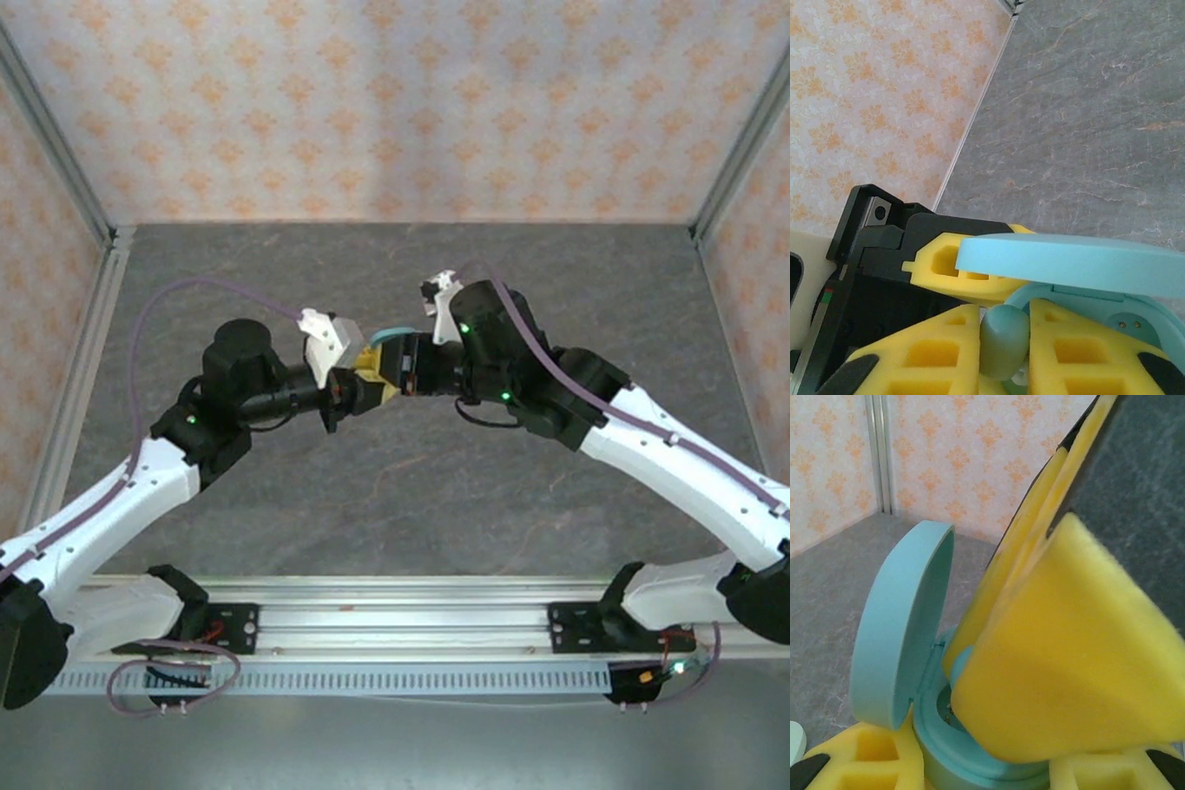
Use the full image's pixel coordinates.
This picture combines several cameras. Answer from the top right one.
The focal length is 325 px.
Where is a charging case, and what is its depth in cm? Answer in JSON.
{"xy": [1148, 319], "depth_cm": 8.3}
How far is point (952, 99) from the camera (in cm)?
73.4
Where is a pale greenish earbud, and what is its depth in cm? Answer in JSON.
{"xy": [1004, 335], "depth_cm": 7.6}
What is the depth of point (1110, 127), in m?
0.45
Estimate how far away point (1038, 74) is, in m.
0.59
